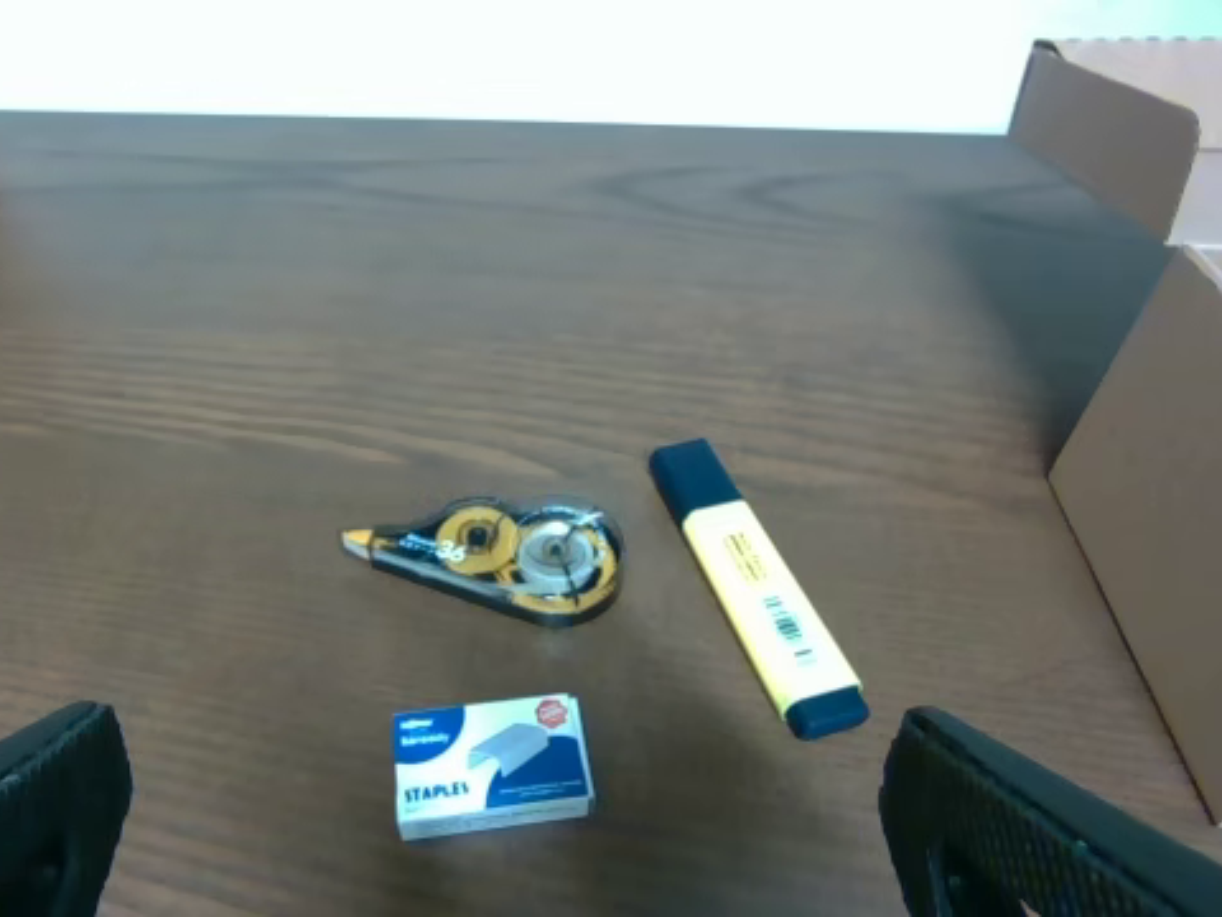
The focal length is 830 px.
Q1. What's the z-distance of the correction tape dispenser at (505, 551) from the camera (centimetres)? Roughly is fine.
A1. 28

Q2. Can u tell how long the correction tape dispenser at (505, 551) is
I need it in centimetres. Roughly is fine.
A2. 9

